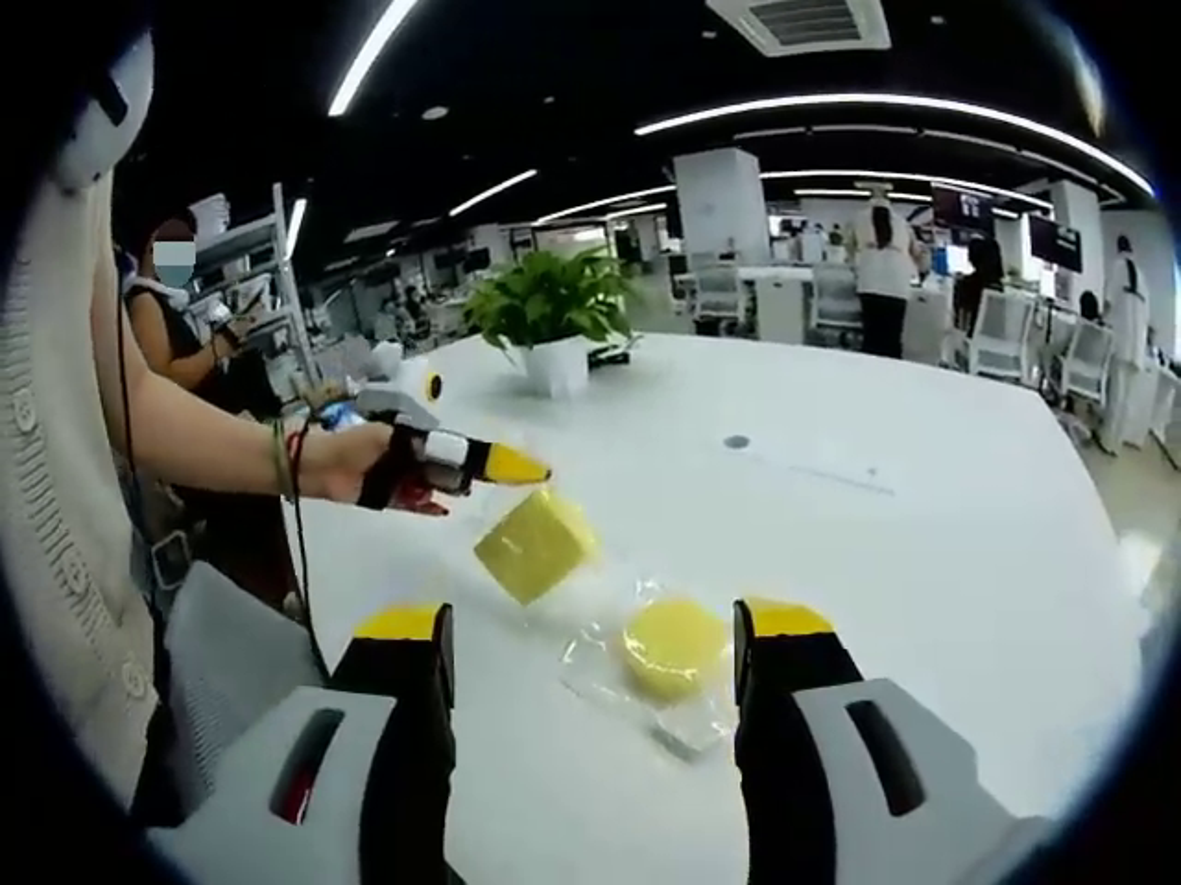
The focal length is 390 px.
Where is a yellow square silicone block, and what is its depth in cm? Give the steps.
Location: (536, 542)
Edge pixels: (512, 509), (560, 581)
Span in pixels = √((560 - 512)² + (581 - 509)²) = 87 px
True span ≈ 7.0 cm
Depth = focal length · true span / span in pixels = 390 · 7.0 / 87 = 31.4 cm
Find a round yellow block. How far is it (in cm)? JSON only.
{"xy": [674, 640], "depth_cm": 25.3}
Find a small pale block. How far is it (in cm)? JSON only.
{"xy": [692, 729], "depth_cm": 21.5}
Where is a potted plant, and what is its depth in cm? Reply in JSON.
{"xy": [550, 305], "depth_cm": 74.7}
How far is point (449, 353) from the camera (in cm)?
169.4
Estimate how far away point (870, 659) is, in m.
0.217
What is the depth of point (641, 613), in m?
0.285
